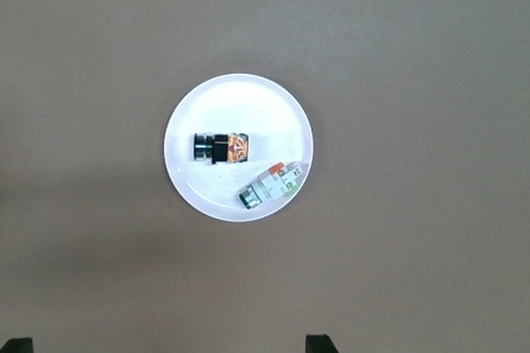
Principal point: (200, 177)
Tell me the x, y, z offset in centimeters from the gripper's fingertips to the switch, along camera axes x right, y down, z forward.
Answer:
(9.9, -5.1, 39.5)
